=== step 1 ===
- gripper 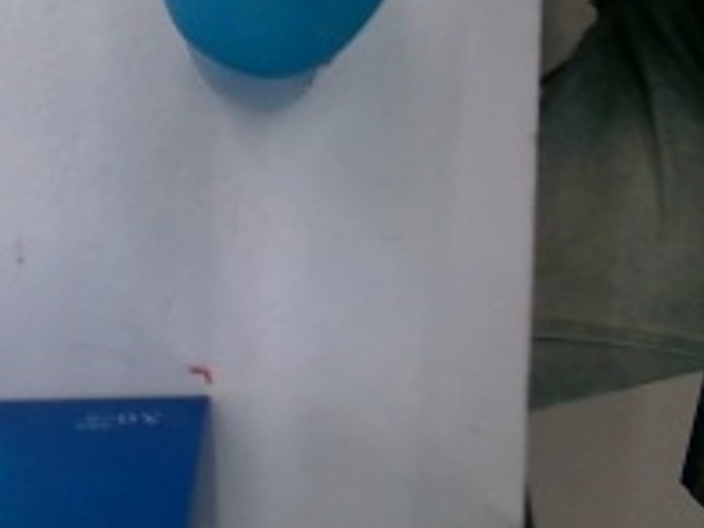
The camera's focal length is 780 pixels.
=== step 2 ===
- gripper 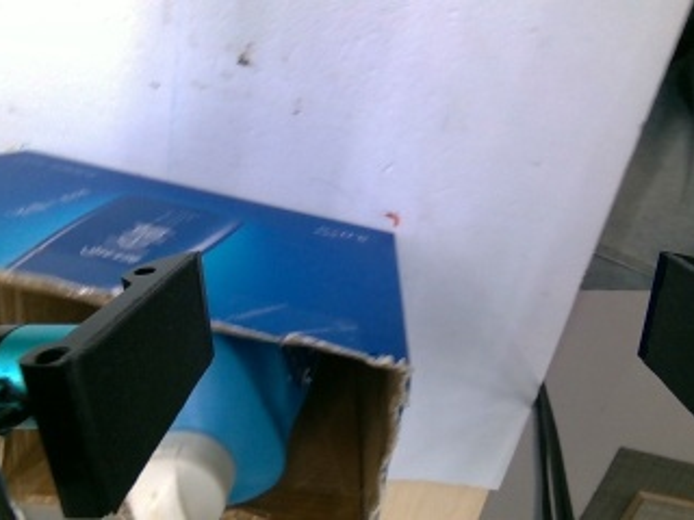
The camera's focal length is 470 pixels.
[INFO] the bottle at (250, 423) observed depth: 17.7 centimeters
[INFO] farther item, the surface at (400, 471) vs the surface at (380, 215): the surface at (400, 471)
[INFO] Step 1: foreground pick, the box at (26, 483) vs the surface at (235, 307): the box at (26, 483)
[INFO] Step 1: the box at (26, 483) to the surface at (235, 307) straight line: 12.2 centimeters
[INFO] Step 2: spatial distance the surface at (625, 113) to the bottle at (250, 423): 29.2 centimeters
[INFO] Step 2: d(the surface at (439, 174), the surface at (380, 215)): 4.8 centimeters
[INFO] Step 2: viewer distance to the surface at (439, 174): 31.3 centimeters
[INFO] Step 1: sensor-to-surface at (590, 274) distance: 45.6 centimeters
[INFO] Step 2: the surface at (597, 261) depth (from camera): 42.3 centimeters
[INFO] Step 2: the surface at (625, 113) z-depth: 29.3 centimeters
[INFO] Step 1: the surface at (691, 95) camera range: 46.4 centimeters
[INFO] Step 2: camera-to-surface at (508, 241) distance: 32.6 centimeters
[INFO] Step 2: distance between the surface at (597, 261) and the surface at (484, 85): 22.7 centimeters
